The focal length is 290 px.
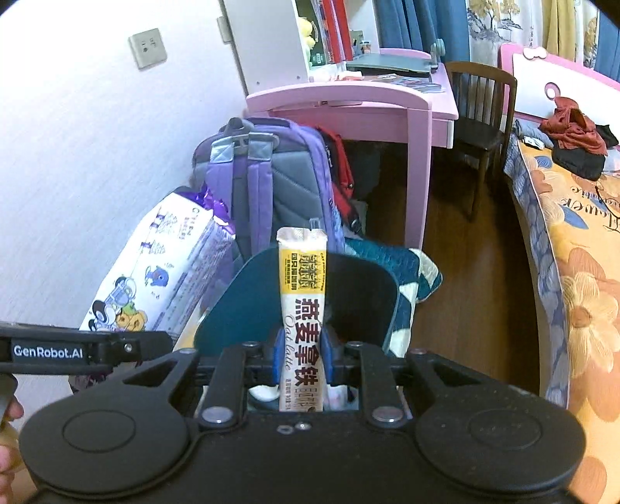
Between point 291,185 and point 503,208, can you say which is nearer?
point 291,185

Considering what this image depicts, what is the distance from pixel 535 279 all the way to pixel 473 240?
473 mm

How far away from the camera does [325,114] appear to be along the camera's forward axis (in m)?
0.67

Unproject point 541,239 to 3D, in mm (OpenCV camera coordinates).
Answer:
(810, -82, 739)

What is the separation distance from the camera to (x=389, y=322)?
30.9 centimetres

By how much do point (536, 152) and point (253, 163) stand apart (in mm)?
1329

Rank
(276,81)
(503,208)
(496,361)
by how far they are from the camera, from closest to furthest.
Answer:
(276,81) < (496,361) < (503,208)

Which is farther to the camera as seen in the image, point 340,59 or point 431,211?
point 431,211

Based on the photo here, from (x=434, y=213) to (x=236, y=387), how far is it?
1.50 metres

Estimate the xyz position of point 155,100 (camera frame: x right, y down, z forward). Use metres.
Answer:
(-0.310, -0.339, 0.471)

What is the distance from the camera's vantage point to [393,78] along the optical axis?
2.537 feet

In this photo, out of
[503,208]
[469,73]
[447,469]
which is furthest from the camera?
[503,208]

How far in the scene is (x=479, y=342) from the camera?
878 mm

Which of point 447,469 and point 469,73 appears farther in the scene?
point 469,73

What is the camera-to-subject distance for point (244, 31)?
563mm

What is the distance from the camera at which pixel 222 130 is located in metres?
0.53

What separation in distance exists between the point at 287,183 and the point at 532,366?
1015mm

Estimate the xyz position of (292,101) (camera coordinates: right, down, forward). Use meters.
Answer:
(-0.032, -0.416, 0.657)

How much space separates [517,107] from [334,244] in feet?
4.81

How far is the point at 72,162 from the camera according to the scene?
0.35m

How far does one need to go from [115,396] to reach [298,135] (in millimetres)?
507

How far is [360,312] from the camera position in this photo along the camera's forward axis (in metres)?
0.42

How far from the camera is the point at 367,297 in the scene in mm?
400
